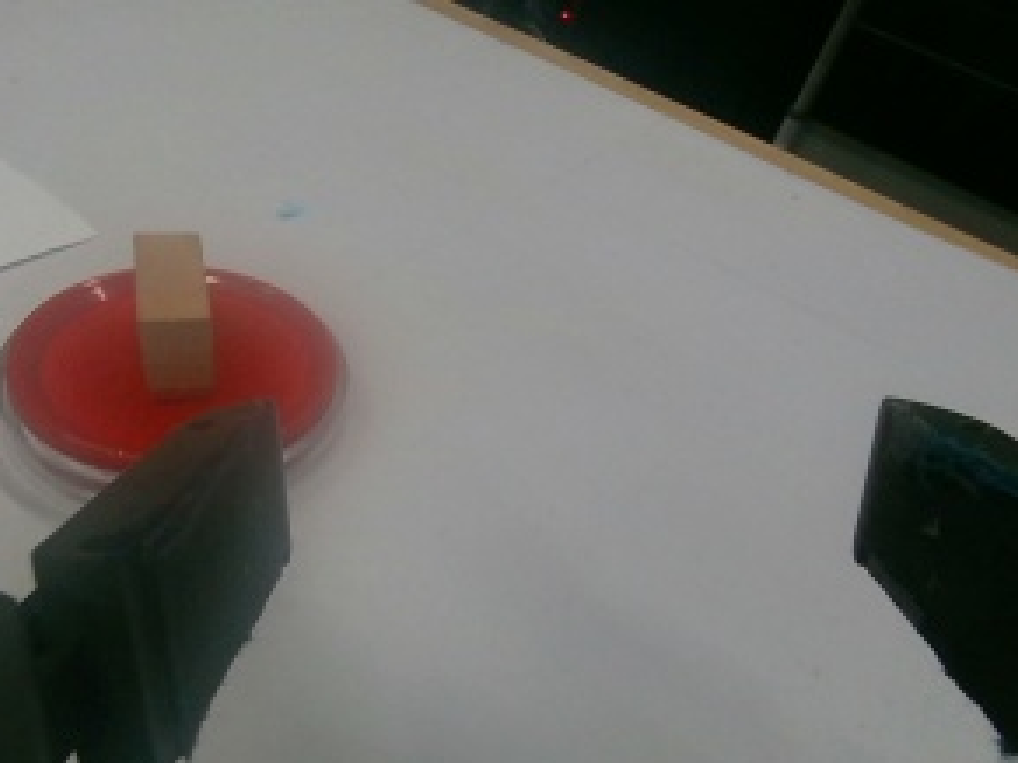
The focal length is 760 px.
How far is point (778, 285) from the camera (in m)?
0.330
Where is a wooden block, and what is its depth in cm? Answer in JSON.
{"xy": [169, 309], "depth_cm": 16.3}
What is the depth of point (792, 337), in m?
0.299
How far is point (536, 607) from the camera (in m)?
0.177
